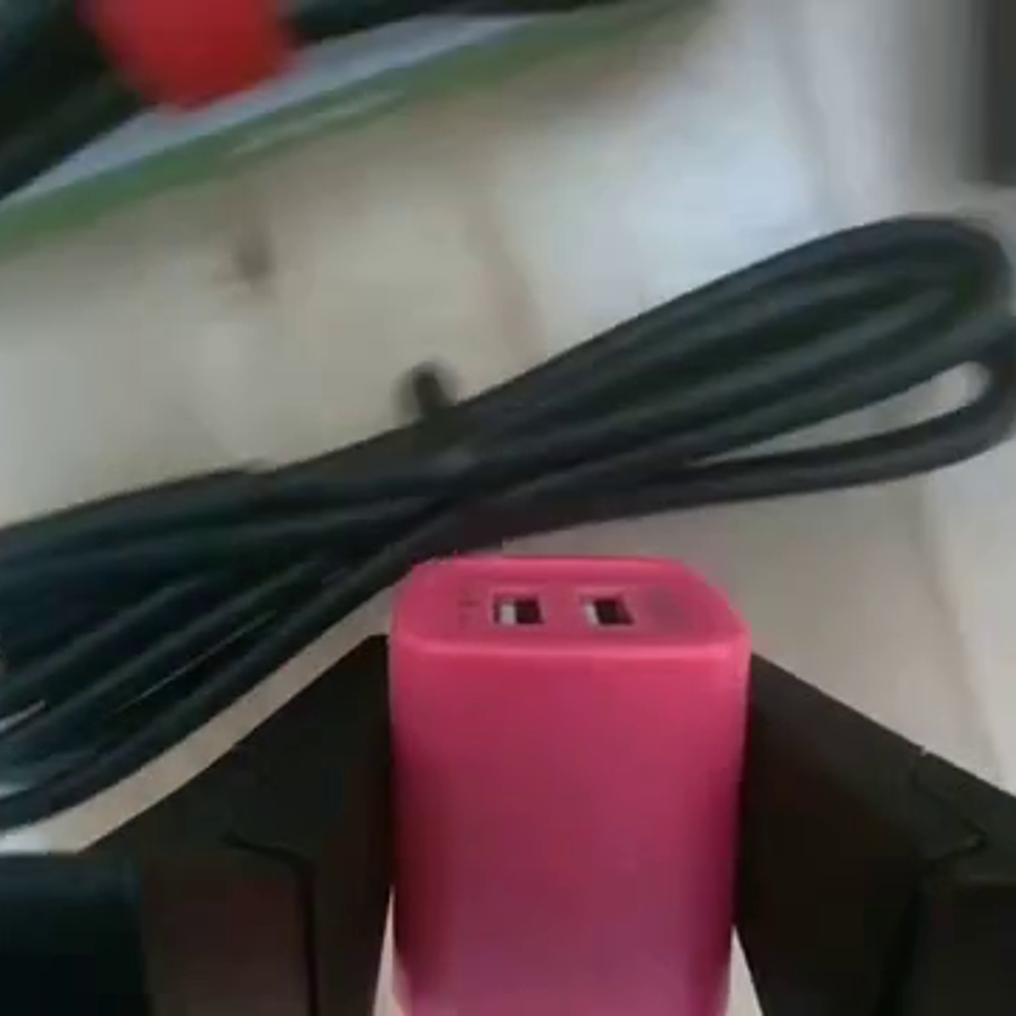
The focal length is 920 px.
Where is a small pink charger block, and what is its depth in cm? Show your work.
Pixel: (565, 658)
Edge pixels: (396, 785), (738, 785)
Apparent size = 738 - 396 = 342 px
Real size ≈ 3.0 cm
Depth = focal length * real size / apparent size = 920 * 3.0 / 342 = 8.1 cm
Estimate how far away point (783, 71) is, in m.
0.12
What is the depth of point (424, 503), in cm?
11.2
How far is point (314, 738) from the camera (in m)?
0.08
